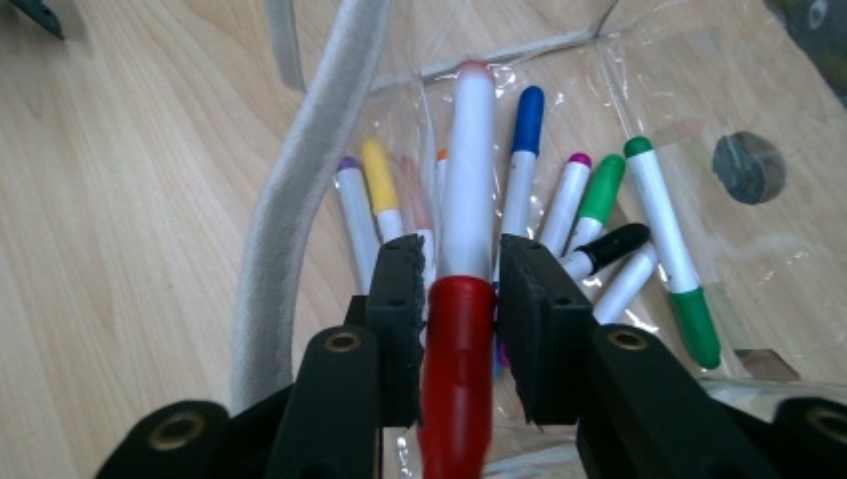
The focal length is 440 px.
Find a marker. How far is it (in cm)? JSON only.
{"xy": [672, 252], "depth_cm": 23.8}
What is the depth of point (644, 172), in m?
0.240
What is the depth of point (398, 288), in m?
0.081
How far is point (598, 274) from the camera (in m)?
0.260
